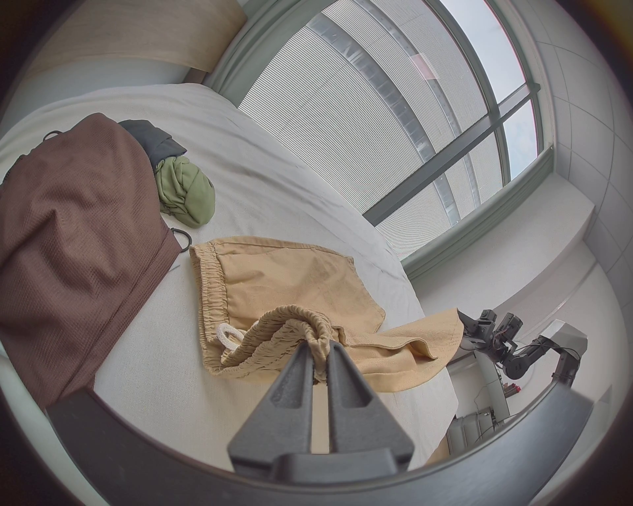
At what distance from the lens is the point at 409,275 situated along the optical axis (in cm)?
186.8

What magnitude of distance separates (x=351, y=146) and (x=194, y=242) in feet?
4.083

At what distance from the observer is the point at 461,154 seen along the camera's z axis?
1019mm

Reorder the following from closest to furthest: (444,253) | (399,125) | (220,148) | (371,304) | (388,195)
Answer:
(220,148), (371,304), (399,125), (388,195), (444,253)

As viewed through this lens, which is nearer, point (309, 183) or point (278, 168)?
point (278, 168)

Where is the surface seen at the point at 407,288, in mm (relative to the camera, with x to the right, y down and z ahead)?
(623, 238, 1076)

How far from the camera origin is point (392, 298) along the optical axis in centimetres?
69.2

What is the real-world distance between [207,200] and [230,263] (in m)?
0.117

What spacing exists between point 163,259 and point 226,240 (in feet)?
0.329

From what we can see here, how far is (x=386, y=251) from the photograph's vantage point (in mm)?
1243

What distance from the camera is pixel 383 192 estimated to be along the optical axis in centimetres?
141.0

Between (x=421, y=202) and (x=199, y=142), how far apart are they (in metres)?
1.632

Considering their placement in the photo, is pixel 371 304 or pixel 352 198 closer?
pixel 371 304

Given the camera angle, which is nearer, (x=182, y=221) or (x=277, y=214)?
(x=182, y=221)

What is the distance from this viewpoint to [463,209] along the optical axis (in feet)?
4.687

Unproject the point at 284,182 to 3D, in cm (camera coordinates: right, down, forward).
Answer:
(-11.0, -24.8, 56.1)

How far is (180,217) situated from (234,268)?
0.123m

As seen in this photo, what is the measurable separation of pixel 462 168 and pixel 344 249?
1522mm

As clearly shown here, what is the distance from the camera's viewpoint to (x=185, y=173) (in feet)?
0.684

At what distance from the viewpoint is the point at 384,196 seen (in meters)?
1.437

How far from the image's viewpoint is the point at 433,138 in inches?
41.87

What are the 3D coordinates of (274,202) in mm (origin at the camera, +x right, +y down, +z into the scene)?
(-113, -136, 436)

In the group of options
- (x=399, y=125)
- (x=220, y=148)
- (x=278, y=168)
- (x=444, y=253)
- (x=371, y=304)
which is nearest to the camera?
(x=220, y=148)
